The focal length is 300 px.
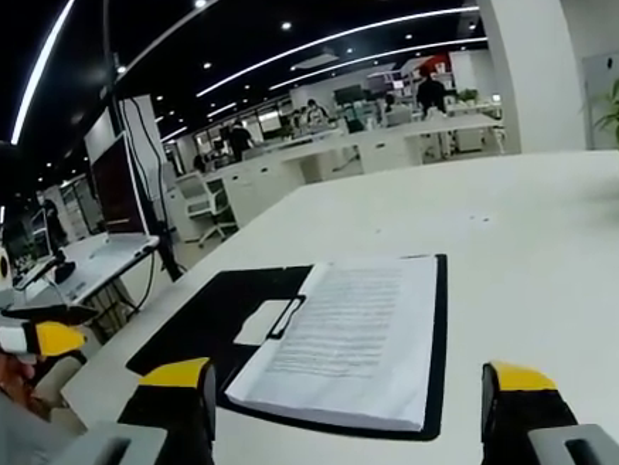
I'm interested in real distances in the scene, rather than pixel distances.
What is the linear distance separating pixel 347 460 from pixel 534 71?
9.576ft

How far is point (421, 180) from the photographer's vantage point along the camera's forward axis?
88.5 cm

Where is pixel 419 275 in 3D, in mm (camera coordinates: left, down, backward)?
(-160, 63, -412)

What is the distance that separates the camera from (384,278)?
431 mm

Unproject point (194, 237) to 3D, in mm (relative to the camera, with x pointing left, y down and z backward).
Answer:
(1391, 55, -3438)

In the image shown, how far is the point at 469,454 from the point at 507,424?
0.15 m

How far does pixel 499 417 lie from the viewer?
0.269 feet

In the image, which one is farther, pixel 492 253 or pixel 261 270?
pixel 261 270

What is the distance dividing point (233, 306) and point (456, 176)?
0.74 meters

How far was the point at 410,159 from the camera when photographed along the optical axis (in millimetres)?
2467

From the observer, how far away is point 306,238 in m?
0.71

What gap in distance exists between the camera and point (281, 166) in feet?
8.96

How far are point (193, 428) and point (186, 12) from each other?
11.996 ft

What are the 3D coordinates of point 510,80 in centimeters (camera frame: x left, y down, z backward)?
(-171.0, -136.3, -193.0)

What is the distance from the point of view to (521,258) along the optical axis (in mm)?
367

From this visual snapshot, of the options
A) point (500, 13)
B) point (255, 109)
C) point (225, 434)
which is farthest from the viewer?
point (255, 109)

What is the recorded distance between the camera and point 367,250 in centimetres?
55.8

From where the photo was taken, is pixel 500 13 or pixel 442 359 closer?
pixel 442 359

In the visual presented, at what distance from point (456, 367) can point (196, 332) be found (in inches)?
15.73

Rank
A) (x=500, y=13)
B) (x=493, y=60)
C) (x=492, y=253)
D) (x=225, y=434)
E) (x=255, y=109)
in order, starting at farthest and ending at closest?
(x=255, y=109) → (x=493, y=60) → (x=500, y=13) → (x=492, y=253) → (x=225, y=434)

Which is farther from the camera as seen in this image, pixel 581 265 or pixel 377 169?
pixel 377 169

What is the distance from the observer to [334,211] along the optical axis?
0.83m

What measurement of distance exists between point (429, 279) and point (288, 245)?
0.38m
